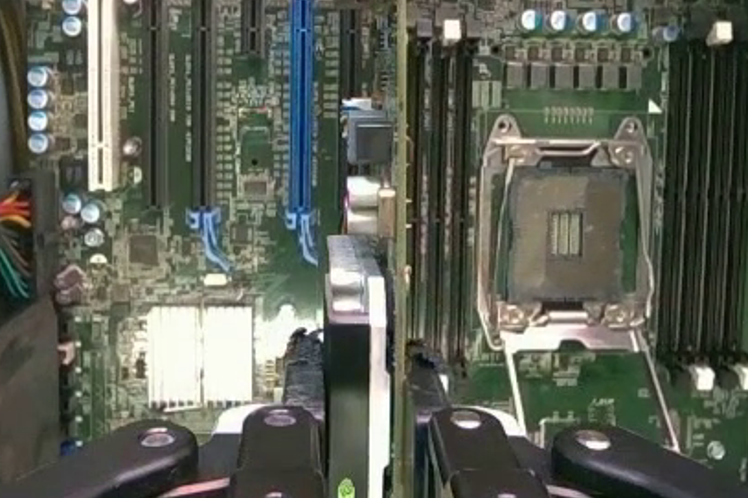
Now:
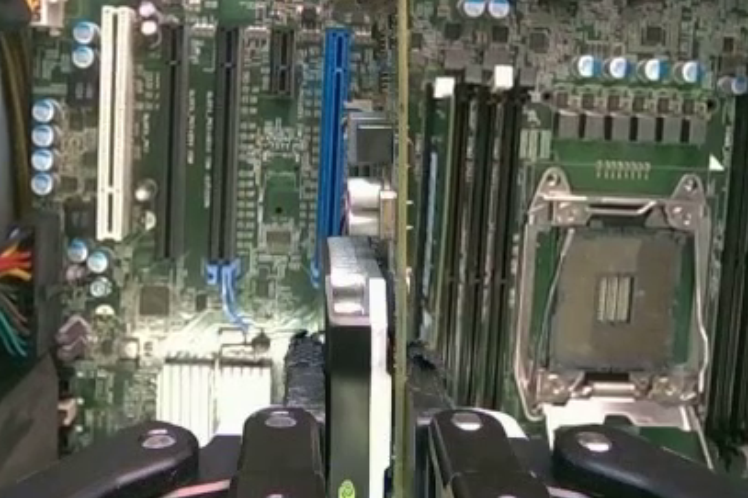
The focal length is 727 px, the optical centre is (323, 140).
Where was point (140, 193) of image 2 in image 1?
[127, 149]
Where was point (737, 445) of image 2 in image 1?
[683, 364]
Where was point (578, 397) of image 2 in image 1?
[535, 325]
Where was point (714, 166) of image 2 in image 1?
[652, 109]
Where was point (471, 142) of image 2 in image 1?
[428, 94]
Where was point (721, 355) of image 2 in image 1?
[666, 283]
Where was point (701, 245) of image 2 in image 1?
[643, 182]
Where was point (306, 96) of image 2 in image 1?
[275, 56]
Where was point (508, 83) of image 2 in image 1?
[456, 36]
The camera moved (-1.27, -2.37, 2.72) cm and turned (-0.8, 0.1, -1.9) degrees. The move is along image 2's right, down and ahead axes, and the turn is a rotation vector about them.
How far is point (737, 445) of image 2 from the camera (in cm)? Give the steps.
In image 1: (683, 364)
Lens distortion: small
With the camera's turn undone = (683, 364) rotated by (0.8, -0.1, 1.9) degrees = (672, 364)
Disparity in y = 364 - 445 = -81 px
Pixels from centre = 364 - 140 = 224 px
Depth = (focal length * move down - pixels from centre * move ahead) / disparity = (727 * (-2.37) - 224 * 2.72) / (-81) = (-1722.99 - 609.28) / (-81) = -2332.27 / (-81) = 28.8 cm
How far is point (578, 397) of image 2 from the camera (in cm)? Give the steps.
In image 1: (535, 325)
Lens distortion: small
With the camera's turn undone = (535, 325) rotated by (0.8, -0.1, 1.9) degrees = (527, 321)
Disparity in y = 321 - 397 = -76 px
Pixels from centre = 321 - 140 = 181 px
Depth = (focal length * move down - pixels from centre * move ahead) / disparity = (727 * (-2.37) - 181 * 2.72) / (-76) = (-1722.99 - 492.32) / (-76) = -2215.31 / (-76) = 29.1 cm
